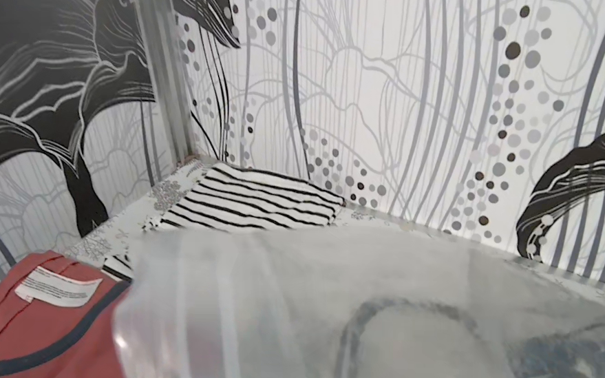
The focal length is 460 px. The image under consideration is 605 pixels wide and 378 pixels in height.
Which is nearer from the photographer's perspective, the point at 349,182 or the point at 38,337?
the point at 38,337

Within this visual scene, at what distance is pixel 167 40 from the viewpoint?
0.696m

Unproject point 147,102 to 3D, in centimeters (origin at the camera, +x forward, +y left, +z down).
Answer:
(71.4, 22.7, -11.4)

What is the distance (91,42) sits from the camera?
2.009ft

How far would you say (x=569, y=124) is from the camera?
48.7cm

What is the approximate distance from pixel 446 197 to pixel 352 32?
8.69 inches

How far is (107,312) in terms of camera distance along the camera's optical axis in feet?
1.448

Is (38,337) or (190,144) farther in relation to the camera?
(190,144)

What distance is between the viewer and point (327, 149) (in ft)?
2.141

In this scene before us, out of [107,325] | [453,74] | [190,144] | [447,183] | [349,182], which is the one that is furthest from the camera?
[190,144]

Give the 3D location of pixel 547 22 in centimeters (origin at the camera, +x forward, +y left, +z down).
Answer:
(46.4, -24.0, -14.9)

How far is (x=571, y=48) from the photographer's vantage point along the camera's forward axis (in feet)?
1.514

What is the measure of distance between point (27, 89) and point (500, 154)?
0.545 meters

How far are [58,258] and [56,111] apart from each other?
17.7 cm

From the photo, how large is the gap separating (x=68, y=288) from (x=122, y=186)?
0.804 ft

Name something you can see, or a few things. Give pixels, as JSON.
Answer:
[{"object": "big clear plastic vacuum bag", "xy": [239, 335]}]

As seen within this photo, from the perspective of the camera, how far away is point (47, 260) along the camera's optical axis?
0.507 meters

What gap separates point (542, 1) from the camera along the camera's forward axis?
0.460 m
